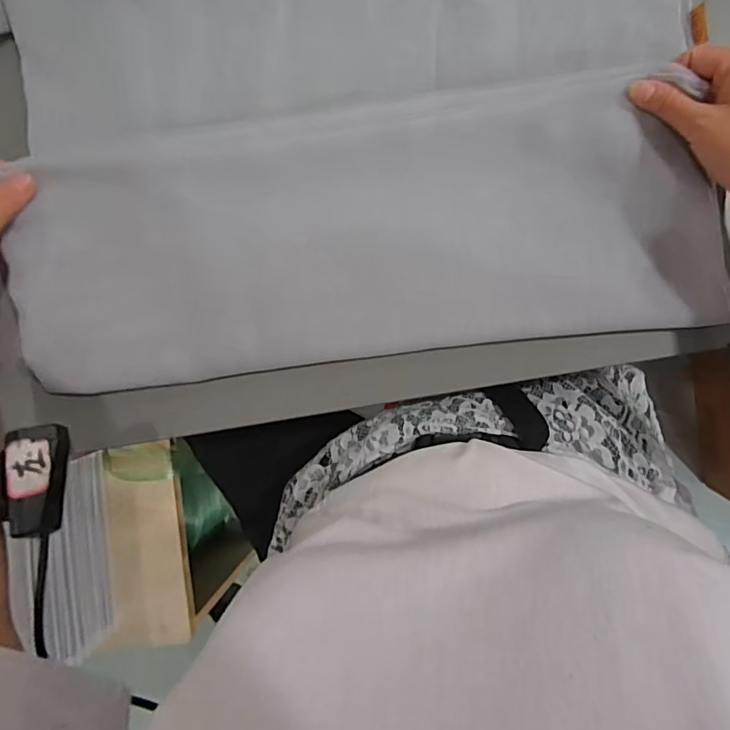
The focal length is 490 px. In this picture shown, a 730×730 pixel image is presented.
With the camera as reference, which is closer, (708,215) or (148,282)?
(708,215)

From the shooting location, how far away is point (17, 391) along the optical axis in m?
0.460

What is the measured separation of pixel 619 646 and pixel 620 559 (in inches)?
1.50

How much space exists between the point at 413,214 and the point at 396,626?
27.2 cm

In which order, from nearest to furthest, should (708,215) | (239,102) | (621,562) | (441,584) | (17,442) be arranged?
(621,562) → (441,584) → (708,215) → (17,442) → (239,102)

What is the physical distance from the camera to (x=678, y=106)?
294 mm

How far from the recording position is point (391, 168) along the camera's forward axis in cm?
36.2

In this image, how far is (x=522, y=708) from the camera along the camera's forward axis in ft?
0.572

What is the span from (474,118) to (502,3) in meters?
0.108

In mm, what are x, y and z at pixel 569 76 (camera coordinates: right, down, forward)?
(152, -213, 326)

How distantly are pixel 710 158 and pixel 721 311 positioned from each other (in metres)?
0.115

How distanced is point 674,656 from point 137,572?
0.832 meters

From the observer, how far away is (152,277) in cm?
40.3

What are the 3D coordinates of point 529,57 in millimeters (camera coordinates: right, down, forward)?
(133, -248, 357)

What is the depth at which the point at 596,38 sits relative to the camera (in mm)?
342

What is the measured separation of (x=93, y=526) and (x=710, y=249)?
2.872 feet

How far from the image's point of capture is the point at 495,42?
0.360 m

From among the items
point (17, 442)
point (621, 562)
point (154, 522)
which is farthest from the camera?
point (154, 522)

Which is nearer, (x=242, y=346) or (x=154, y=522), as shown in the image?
(x=242, y=346)

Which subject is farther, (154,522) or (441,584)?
(154,522)

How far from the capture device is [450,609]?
0.714ft

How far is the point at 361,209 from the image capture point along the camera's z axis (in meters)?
0.374

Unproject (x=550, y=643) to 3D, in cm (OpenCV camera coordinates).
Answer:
(7.0, 10.1, 19.0)
